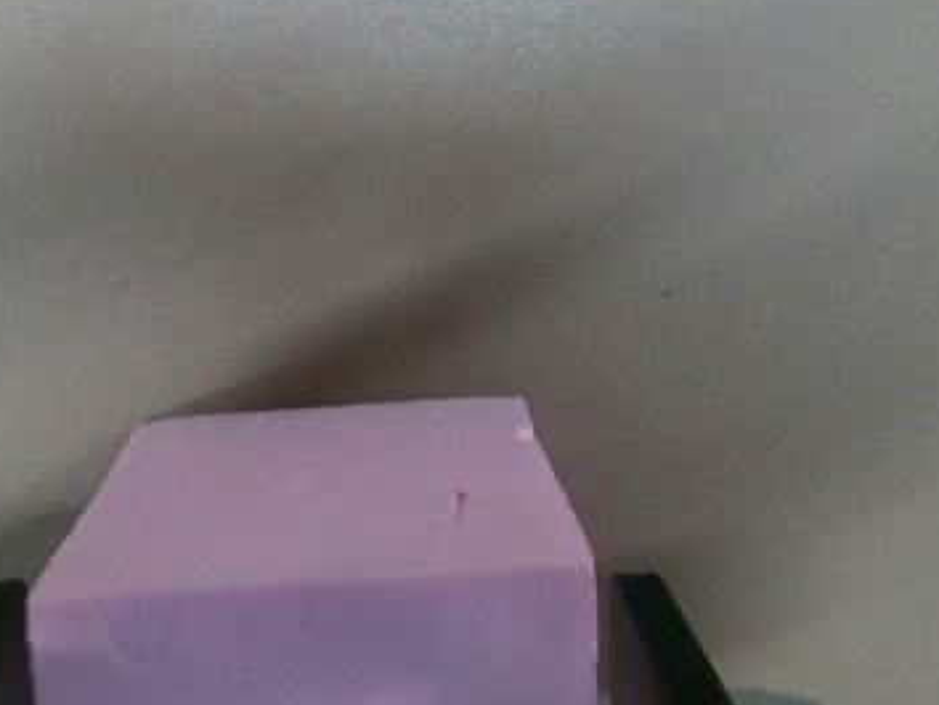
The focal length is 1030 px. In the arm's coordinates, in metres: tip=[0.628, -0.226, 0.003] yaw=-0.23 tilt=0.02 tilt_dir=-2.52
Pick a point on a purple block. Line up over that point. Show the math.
Purple block: at (316, 621)
Spot straight below the gripper: (323, 594)
Error right in the picture ~ 0.003 m
Error up in the picture ~ 0.019 m (measured in the arm's xy plane; from this camera angle, the point appears below the landing spot)
Picture right, in the arm's axes = (cos(yaw), sin(yaw)) = (cos(-0.23), sin(-0.23)) = (0.974, -0.228)
Picture up, in the arm's axes = (-sin(yaw), cos(yaw)) = (0.228, 0.974)
Move = error right * picture right + error up * picture up = 0.003 * (0.974, -0.228) + 0.019 * (0.228, 0.974) = (0.007, 0.018) m
New position = tip + move = (0.628, -0.226) + (0.007, 0.018) = (0.635, -0.208) m
Length of the move = sqrt(0.007**2 + 0.018**2) = 0.019 m
Lined up to begin with (within 0.02 m)? 0.019 < 0.02, so yes
